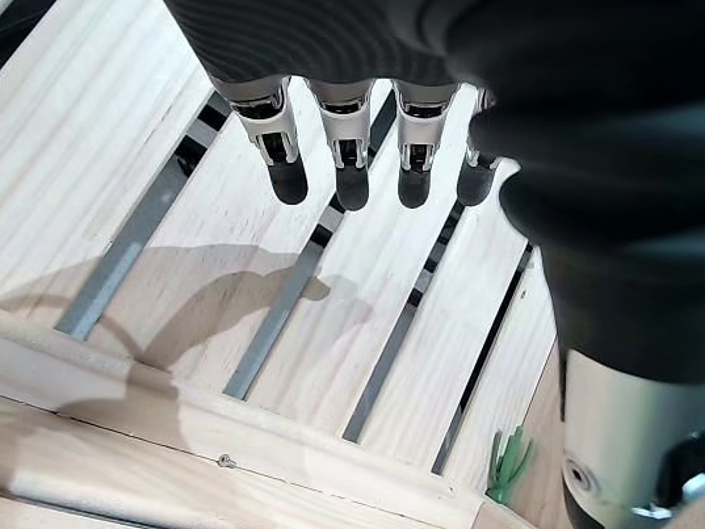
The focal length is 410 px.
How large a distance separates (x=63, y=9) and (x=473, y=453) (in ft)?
1.023

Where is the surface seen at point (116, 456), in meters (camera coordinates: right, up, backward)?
(-0.089, -0.073, -0.159)

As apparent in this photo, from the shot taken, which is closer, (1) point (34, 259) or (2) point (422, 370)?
(1) point (34, 259)

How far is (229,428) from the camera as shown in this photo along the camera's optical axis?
18.5 centimetres

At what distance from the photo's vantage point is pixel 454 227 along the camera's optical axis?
0.257 meters

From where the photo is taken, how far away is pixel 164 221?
0.190 metres

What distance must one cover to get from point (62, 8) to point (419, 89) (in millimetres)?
147

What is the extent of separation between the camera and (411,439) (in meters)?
0.248

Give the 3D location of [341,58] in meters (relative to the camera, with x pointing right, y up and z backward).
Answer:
(-0.002, 0.040, -0.085)

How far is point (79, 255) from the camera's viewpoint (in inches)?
6.92

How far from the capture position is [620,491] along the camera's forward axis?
0.186ft

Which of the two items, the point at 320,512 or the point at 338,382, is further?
the point at 338,382

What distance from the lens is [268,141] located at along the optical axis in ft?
0.483

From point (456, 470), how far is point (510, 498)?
4.2cm

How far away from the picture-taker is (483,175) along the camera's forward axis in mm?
159

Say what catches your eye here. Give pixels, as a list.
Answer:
- wooden crate [112,122]
